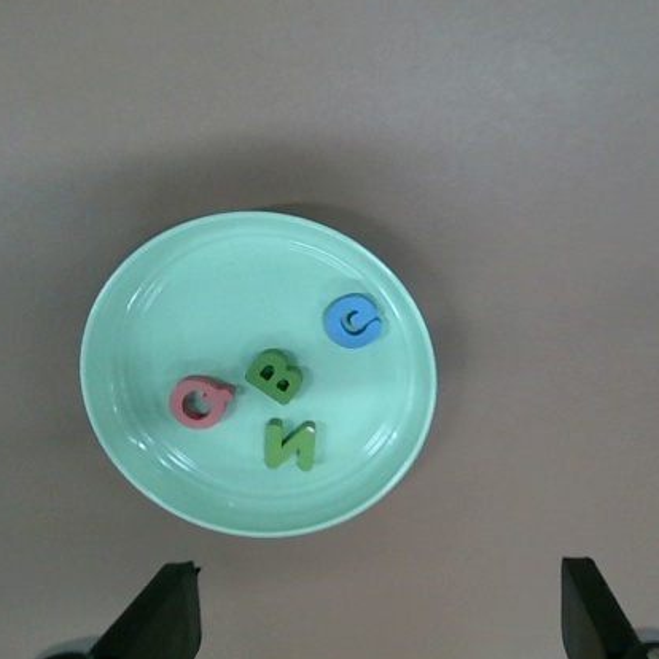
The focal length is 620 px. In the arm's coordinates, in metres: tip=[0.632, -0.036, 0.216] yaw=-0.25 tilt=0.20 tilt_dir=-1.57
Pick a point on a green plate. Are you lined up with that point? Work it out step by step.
Green plate: at (223, 288)
Where the gripper would land: (379, 338)
Offset right in the image ≈ -0.088 m
Offset up in the image ≈ 0.032 m
Image right, in the arm's axes = (cos(yaw), sin(yaw)) = (cos(-0.25), sin(-0.25)) = (0.969, -0.247)
Image up, in the arm's axes = (-sin(yaw), cos(yaw)) = (0.247, 0.969)
Move = offset right × image right + offset up × image up = -0.088 × (0.969, -0.247) + 0.032 × (0.247, 0.969) = (-0.077, 0.053) m
Goal = tip + move = (0.632, -0.036) + (-0.077, 0.053) = (0.555, 0.017) m
Distance to move = √((-0.077)² + 0.053²) = 0.093 m
Lined up (within 0.02 m)? 0.093 ≥ 0.02, so no
